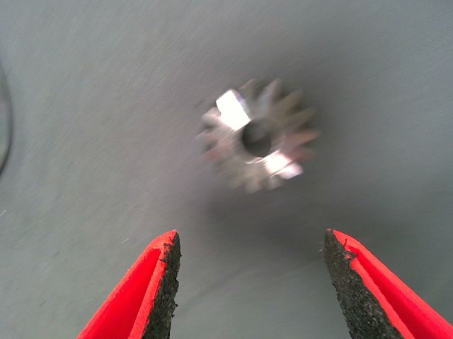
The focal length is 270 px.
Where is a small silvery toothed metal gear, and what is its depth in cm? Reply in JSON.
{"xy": [255, 134], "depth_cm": 11.4}
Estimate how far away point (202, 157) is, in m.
0.13
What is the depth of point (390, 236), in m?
0.14
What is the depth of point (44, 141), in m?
0.12
